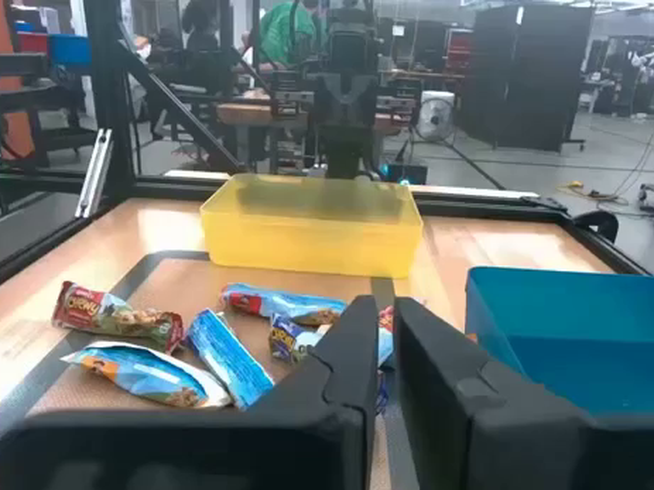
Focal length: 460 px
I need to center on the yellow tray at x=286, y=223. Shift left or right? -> My answer: left.
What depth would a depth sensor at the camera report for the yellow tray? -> Roughly 51.6 cm.
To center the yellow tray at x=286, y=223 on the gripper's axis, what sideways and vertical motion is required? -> Move 7.1 cm left and 9.6 cm down.
